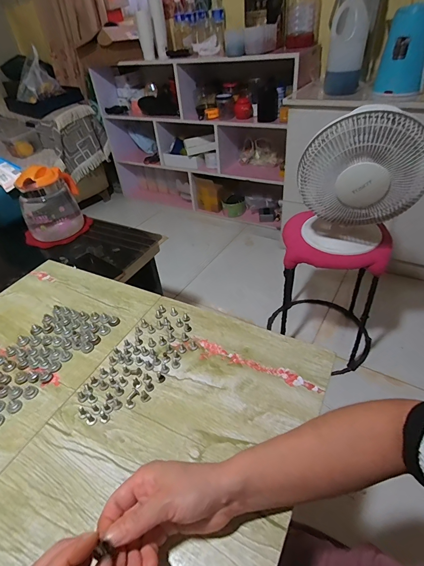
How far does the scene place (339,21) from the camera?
1.027 m

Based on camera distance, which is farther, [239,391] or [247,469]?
[239,391]

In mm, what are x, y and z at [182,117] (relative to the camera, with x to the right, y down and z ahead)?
(-147, -816, 1567)

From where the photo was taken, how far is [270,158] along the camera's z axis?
1631 millimetres

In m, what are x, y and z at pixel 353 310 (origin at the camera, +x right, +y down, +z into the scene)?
(0.527, 0.101, 1.179)

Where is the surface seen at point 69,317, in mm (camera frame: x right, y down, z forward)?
(-238, 58, 530)

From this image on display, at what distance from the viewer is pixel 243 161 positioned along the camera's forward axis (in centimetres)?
168.6

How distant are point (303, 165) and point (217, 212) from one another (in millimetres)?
1129

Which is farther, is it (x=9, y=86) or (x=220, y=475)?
(x=9, y=86)

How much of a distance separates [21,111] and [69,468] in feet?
6.315

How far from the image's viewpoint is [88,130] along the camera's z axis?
1726 millimetres

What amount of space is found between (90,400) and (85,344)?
10.0 cm

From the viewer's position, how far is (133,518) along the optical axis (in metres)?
0.263

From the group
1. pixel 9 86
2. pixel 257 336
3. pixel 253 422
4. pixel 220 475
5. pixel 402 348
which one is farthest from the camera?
pixel 9 86

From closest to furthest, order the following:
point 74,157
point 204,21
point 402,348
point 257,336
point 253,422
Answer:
point 253,422 → point 257,336 → point 402,348 → point 204,21 → point 74,157

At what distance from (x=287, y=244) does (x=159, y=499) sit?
2.392ft

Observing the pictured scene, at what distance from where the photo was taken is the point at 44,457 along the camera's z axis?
1.203 feet

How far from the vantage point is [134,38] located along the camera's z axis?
142.0 cm

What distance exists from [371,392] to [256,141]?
1232 millimetres

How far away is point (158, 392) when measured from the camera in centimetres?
42.0

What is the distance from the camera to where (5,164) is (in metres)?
0.942

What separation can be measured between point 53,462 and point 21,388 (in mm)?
125

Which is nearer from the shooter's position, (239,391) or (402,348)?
(239,391)
